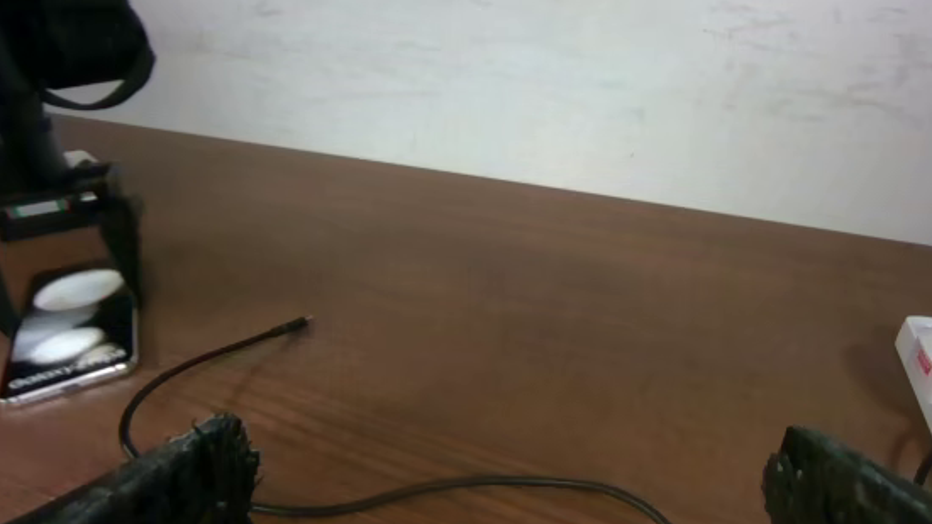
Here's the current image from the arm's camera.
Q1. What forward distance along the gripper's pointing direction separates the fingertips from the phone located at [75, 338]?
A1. Estimated 23.5cm.

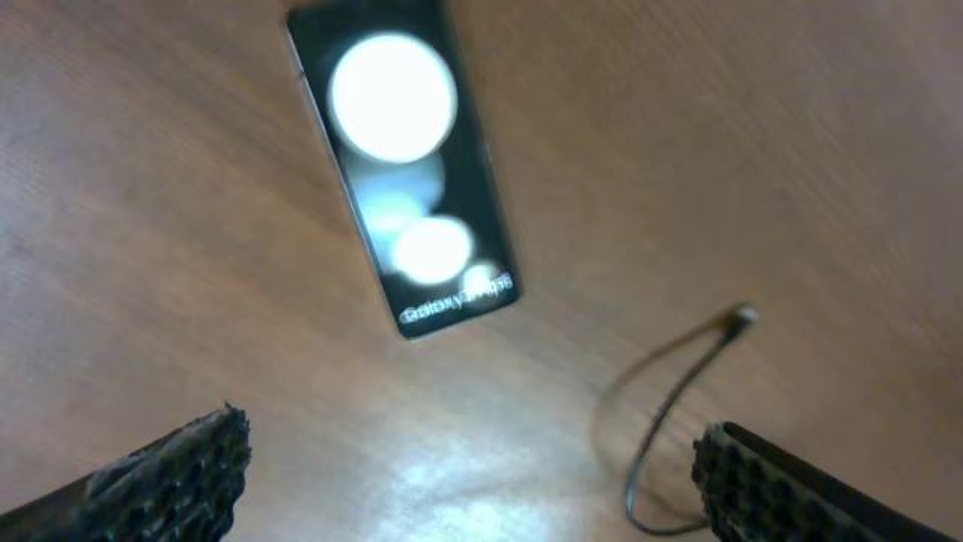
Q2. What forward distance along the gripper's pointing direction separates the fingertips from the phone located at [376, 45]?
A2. Estimated 16.8cm.

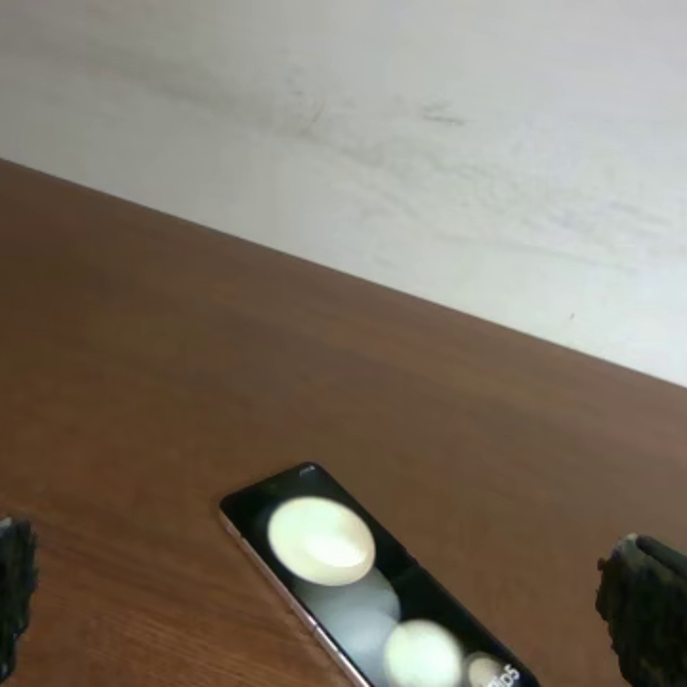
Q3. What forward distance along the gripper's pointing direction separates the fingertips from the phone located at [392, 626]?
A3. Estimated 12.7cm.

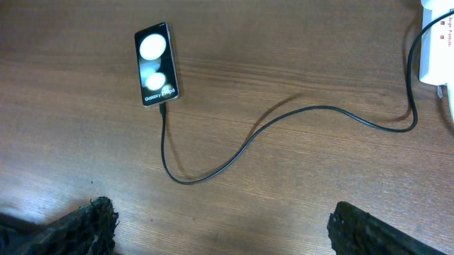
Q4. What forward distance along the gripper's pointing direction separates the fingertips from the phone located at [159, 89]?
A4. Estimated 33.5cm.

